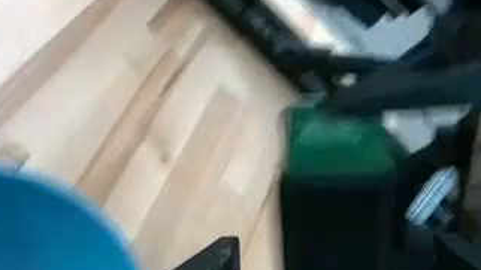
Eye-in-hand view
the tin at [338, 240] distance (gripper tips) ... 0.003 m
